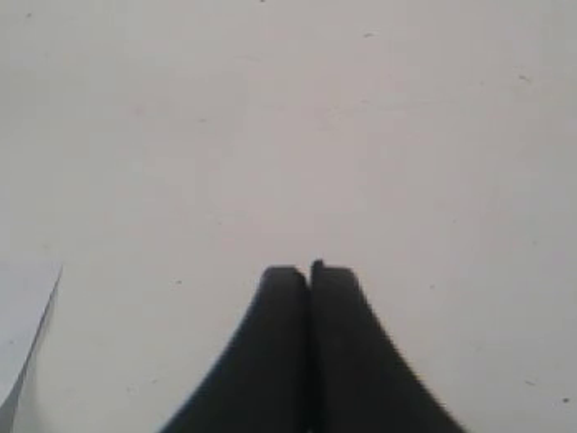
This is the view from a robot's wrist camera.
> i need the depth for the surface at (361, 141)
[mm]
Maybe 320 mm.
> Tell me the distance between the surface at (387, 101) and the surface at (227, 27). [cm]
Roughly 9 cm in a straight line.
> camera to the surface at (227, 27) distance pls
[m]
0.37 m.
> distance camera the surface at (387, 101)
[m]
Close to 0.33 m.
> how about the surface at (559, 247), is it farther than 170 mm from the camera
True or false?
true
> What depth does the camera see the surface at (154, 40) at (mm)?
Roughly 366 mm.
